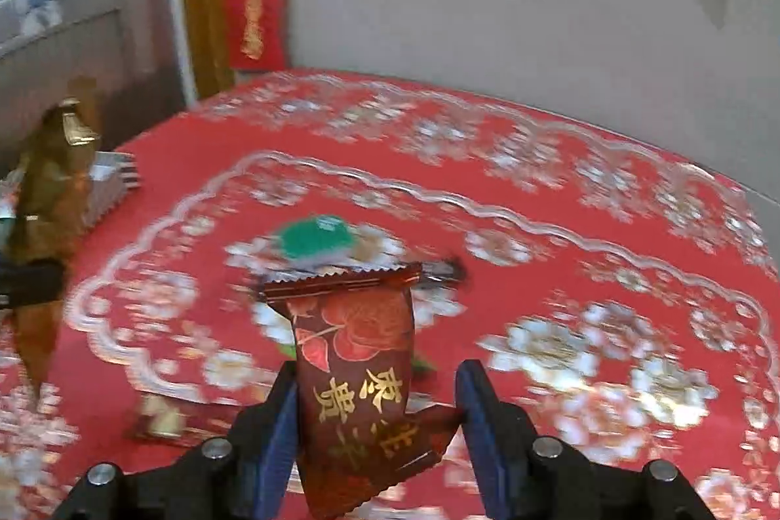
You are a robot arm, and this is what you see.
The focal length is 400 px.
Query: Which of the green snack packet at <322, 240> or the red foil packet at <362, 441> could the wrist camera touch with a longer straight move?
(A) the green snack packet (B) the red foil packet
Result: A
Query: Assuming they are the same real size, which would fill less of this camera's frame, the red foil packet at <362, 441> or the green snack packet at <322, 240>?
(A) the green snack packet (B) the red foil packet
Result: A
